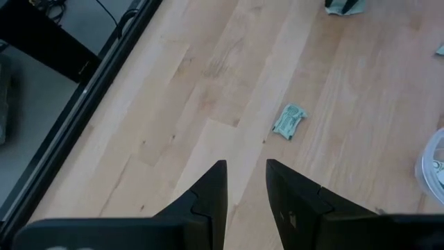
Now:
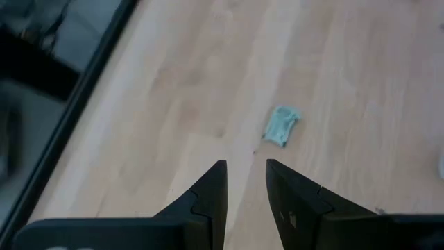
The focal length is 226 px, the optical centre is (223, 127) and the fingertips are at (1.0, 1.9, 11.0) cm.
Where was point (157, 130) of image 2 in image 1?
[177, 115]
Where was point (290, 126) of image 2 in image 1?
[297, 122]
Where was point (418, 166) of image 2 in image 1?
[400, 167]
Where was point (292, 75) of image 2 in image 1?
[303, 79]
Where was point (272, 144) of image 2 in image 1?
[280, 137]
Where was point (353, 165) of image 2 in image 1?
[345, 164]
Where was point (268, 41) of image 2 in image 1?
[285, 46]
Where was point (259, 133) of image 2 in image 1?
[270, 126]
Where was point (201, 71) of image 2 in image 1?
[222, 66]
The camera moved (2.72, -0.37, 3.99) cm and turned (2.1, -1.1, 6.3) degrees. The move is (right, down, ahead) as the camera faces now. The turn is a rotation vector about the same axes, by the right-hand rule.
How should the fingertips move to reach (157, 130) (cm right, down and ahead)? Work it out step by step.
Same point in image 1: (177, 115)
Lens distortion: small
Corrected for the turn = (177, 115) rotated by (-2.1, 1.1, -6.3) degrees = (181, 128)
Shift in x = 181 − 157 = 24 px
Pixels from centre = 181 − 223 = -42 px
Depth = (focal length × move right − pixels from centre × move ahead) ÷ shift = (226 × 2.72 − (-42) × 3.99) ÷ 24 = (614.72 − (-167.58)) ÷ 24 = 782.3 ÷ 24 = 32.6 cm
Right of the camera = (x − centre x) × depth ÷ focal length = (157 − 223) × 32.6 ÷ 226 = -9.5 cm
Down from the camera = (y − centre y) × depth ÷ focal length = (130 − 127) × 32.6 ÷ 226 = 0.4 cm
From the fingertips = (right, down, depth) − fingertips = (-9.5, 0.4, 32.6) − (1.0, 1.9, 11.0) = (-10.5, -1.5, 21.6) cm
Would the fingertips close on that exact spot? no
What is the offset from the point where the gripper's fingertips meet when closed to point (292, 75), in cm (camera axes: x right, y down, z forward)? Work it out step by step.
Same point in image 1: (303, 79)
Lens distortion: small
Corrected for the turn = (303, 79) rotated by (-2.1, 1.1, -6.3) degrees = (302, 79)
Shift in x = 302 − 292 = 10 px
Pixels from centre = 302 − 223 = 79 px
Depth = (focal length × move right − pixels from centre × move ahead) ÷ shift = (226 × 2.72 − 79 × 3.99) ÷ 10 = (614.72 − 315.21) ÷ 10 = 299.51 ÷ 10 = 30.0 cm
Right of the camera = (x − centre x) × depth ÷ focal length = (292 − 223) × 30.0 ÷ 226 = 9.2 cm
Down from the camera = (y − centre y) × depth ÷ focal length = (75 − 127) × 30.0 ÷ 226 = -6.9 cm
From the fingertips = (right, down, depth) − fingertips = (9.2, -6.9, 30.0) − (1.0, 1.9, 11.0) = (8.2, -8.8, 19.0) cm
Would the fingertips close on that exact spot? no
